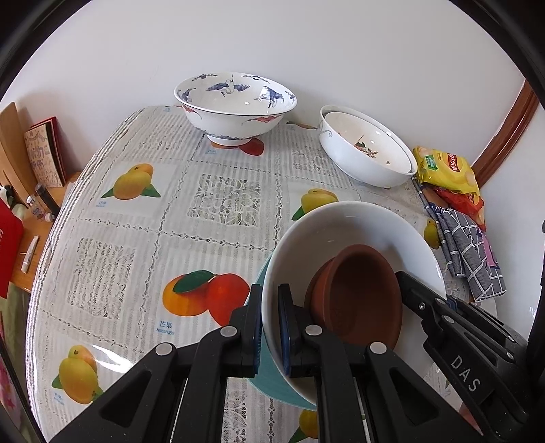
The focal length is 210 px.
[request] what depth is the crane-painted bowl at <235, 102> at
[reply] 31.5cm.
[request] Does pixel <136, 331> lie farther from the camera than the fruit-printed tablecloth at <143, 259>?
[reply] No.
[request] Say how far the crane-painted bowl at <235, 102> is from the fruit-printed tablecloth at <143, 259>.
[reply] 30.1cm.
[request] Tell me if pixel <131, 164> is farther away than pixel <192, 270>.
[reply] Yes.
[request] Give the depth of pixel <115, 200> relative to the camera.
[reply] 20.5cm.
